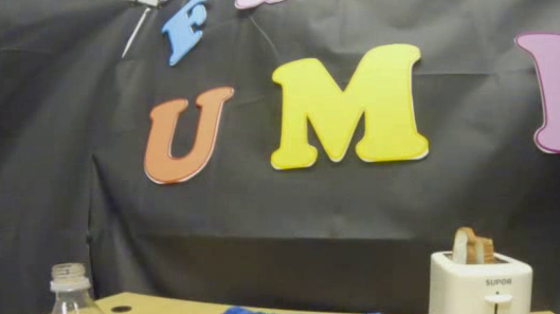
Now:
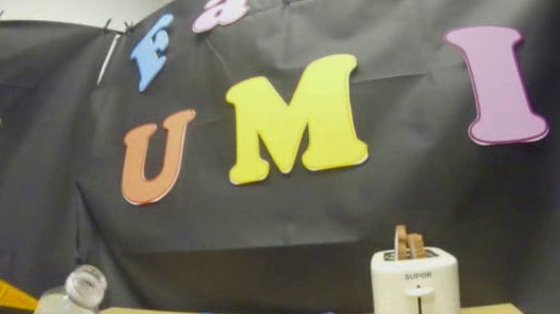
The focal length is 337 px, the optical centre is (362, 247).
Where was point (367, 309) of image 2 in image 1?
[420, 310]
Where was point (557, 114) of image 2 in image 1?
out of view
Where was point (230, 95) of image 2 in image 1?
[277, 75]
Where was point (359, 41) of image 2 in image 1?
[421, 34]
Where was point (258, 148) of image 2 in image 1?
[307, 133]
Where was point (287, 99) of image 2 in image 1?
[342, 85]
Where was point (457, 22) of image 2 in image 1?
[523, 27]
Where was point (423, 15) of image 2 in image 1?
[488, 15]
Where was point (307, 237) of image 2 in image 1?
[356, 231]
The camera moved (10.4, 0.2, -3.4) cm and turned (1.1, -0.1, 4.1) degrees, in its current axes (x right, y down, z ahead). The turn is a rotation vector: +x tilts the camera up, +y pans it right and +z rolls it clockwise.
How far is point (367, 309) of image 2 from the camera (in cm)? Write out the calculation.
Same point in image 1: (420, 310)
Lens distortion: too large to triangulate
Depth ≈ 71.9 cm
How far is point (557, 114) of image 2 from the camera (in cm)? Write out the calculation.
Same point in image 1: out of view, so can't triangulate
Depth ≈ 52.8 cm
